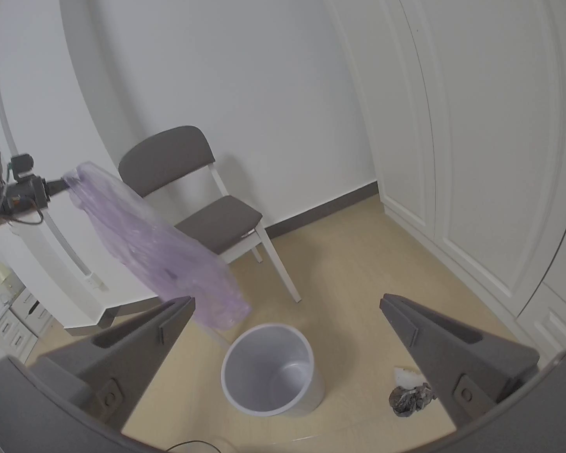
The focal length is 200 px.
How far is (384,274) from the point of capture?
76.0 cm

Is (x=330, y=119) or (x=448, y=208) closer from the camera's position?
(x=448, y=208)

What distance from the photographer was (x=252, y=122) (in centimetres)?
91.0

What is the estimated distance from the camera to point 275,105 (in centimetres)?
88.3

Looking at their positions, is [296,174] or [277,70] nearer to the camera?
[277,70]

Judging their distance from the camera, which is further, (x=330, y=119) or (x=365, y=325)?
(x=330, y=119)

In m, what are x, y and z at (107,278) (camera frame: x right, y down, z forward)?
(-1.016, 0.333, 0.936)

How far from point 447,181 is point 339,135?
666mm

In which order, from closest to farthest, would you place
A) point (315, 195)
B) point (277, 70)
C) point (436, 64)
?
point (436, 64)
point (277, 70)
point (315, 195)

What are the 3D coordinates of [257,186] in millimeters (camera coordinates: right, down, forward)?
(-140, -219, 1083)

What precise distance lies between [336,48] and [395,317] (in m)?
1.172

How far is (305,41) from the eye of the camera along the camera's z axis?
2.393ft

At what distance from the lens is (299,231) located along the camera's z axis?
122.0cm

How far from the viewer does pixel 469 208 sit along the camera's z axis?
0.426m

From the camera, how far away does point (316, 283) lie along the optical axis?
2.845ft

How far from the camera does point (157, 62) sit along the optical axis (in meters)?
0.677

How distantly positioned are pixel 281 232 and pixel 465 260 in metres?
0.950

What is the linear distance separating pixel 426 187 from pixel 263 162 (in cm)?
76.5

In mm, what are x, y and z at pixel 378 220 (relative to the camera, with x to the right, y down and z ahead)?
(515, -23, 1024)

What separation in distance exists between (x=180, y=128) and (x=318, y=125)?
68.0 centimetres

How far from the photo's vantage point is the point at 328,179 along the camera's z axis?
112.2 centimetres

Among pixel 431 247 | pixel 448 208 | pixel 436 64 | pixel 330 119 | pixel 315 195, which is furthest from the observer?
pixel 315 195

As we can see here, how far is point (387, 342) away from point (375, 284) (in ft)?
0.785
